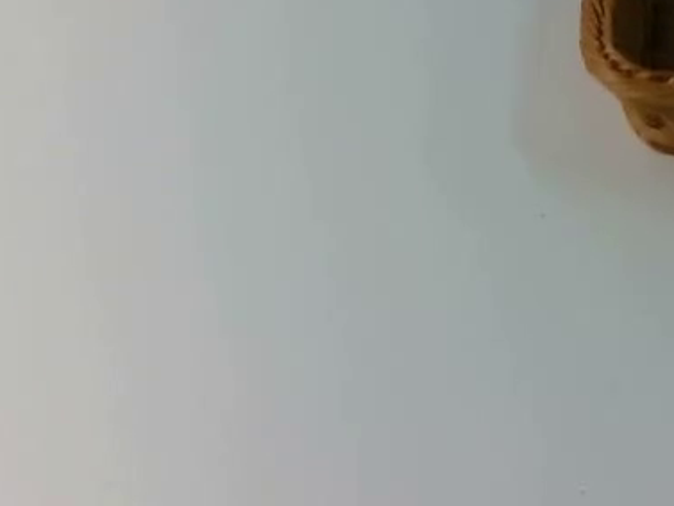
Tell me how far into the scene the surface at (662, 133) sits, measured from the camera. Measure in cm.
50 cm
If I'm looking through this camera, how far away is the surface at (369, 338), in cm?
47 cm
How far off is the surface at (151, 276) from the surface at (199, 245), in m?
0.03 m
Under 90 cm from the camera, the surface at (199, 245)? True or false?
true
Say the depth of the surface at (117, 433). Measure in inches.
18 in
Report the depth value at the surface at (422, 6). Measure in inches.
24 in
